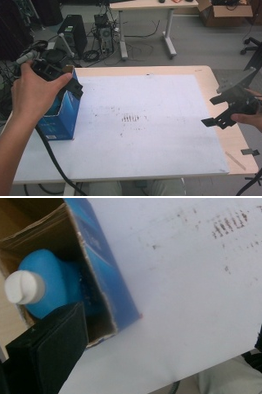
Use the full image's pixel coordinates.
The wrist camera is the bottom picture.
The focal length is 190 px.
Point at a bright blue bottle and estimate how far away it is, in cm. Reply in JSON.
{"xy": [50, 287], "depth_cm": 19.5}
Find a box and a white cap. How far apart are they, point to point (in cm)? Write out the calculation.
Box: at (99, 272), depth ≈ 22.0 cm
White cap: at (23, 287), depth ≈ 17.2 cm
Offset in the image plane ≈ 6.0 cm
Depth offset = 22.0 − 17.2 = 4.8 cm
Total distance = √(offset in the image plane² + depth offset²) = √(6.0² + 4.8²) = 7.7 cm
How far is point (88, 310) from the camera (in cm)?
25.5
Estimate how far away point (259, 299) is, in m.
0.359
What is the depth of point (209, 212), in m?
0.358
